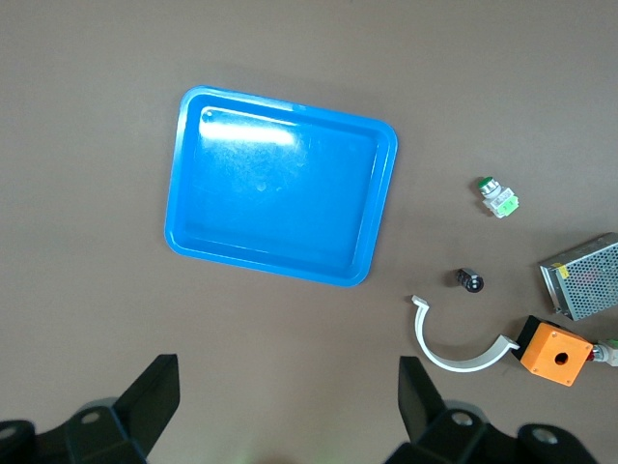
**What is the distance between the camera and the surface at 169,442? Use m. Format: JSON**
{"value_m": 0.702}

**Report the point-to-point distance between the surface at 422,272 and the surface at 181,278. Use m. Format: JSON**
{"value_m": 0.410}

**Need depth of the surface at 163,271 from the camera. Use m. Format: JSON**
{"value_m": 0.637}

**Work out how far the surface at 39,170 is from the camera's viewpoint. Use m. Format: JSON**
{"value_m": 0.609}

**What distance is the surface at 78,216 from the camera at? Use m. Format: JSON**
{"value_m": 0.622}

